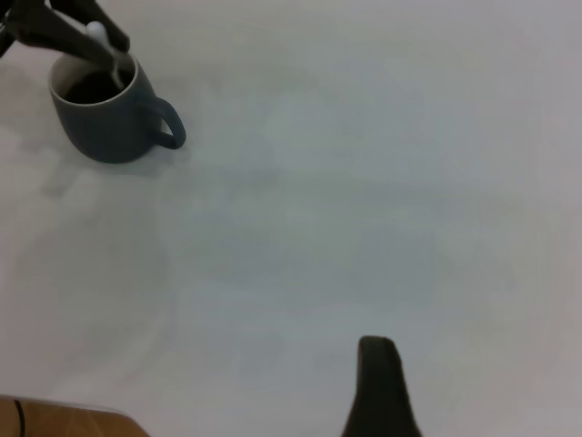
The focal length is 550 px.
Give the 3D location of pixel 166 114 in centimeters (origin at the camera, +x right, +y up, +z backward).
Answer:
(-11.4, 10.4, -52.9)

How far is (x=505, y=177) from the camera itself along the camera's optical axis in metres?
0.559

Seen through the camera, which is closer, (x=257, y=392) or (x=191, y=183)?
(x=257, y=392)

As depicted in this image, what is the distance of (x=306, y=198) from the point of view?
0.547m

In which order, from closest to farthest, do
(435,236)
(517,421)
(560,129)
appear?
(517,421) < (435,236) < (560,129)

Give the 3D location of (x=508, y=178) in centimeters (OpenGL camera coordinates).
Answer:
(22.3, 4.4, -55.9)

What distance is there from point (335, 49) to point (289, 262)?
0.281 metres

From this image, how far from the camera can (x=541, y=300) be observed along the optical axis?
0.493m

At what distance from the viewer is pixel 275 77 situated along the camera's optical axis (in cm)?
62.6

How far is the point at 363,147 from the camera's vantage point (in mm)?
578

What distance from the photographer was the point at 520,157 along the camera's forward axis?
571 millimetres

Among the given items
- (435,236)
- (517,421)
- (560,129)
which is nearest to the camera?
(517,421)

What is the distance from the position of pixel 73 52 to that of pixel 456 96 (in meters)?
0.395

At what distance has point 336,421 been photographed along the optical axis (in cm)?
44.1

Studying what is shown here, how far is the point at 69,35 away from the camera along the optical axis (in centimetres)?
43.0

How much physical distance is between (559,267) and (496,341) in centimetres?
10.0

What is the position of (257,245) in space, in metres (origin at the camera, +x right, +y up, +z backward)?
(-0.027, -0.021, -0.520)

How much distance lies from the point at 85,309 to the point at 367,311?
0.247 metres

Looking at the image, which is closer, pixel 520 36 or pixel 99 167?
pixel 99 167

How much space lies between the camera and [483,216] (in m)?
0.537

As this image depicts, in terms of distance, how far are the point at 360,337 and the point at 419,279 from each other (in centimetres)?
7.9

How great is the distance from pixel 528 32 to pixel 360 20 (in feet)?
0.654

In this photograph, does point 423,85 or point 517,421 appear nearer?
point 517,421
